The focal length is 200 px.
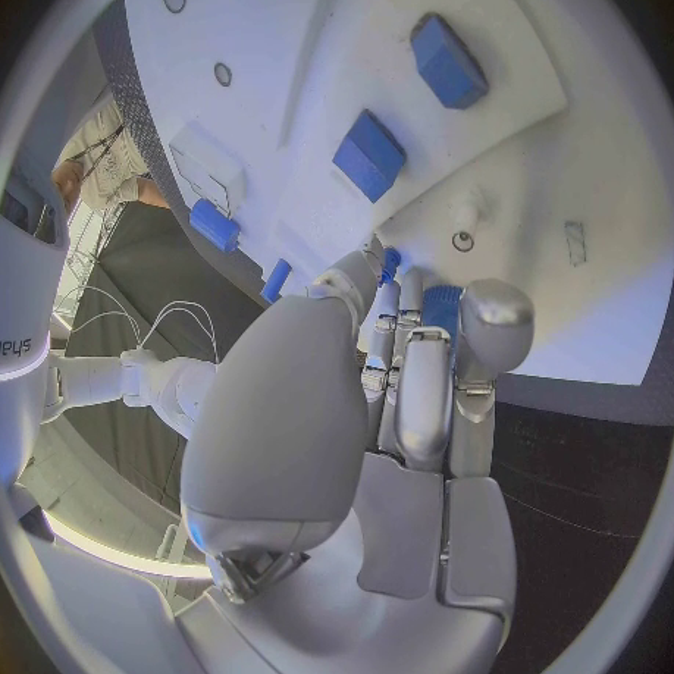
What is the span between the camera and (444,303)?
4.01 inches

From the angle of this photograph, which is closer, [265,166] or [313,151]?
[313,151]

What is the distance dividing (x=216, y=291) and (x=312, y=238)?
3.726ft

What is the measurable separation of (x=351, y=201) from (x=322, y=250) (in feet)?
0.201

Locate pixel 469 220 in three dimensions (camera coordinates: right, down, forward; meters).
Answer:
(0.056, -0.039, 0.068)

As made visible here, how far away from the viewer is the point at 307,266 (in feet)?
0.636

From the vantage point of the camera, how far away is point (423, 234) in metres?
0.093

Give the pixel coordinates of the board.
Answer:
[570,157]

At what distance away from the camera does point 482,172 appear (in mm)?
54

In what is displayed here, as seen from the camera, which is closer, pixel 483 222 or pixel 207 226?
pixel 483 222

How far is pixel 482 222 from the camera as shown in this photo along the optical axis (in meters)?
0.068

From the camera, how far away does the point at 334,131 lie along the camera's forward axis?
71 millimetres

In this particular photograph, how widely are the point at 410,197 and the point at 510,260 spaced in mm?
55

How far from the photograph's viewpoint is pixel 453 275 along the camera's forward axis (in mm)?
101

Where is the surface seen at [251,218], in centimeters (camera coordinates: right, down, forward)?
(-9.1, -10.1, 18.6)

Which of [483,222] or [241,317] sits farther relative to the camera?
[241,317]

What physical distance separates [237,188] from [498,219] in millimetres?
181

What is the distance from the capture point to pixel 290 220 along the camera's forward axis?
0.152 meters
